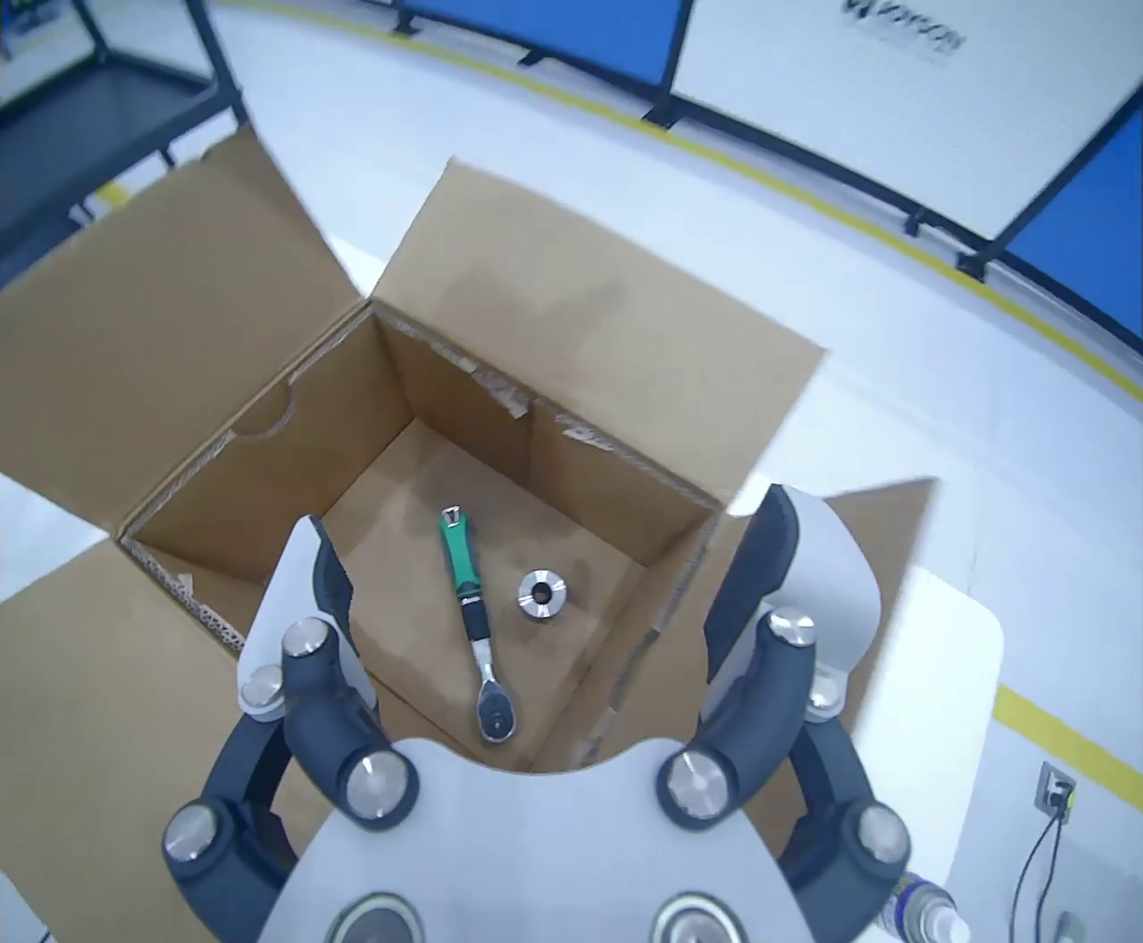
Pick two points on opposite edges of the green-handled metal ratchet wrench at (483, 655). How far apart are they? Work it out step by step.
Actual span: about 19.6 cm
Edge pixels: (453, 505), (501, 742)
Span in pixels = sqrt((501 - 453)^2 + (742 - 505)^2) = 242 px
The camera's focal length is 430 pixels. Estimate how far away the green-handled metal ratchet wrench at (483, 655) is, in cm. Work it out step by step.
Depth = focal length * actual span / span in pixels = 430 * 19.6 / 242 = 34.8 cm
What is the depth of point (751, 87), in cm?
161.0
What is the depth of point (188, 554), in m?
0.305
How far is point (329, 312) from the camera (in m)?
0.308
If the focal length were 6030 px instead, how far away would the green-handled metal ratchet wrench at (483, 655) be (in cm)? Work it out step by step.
Depth = focal length * actual span / span in pixels = 6030 * 19.6 / 242 = 488.4 cm
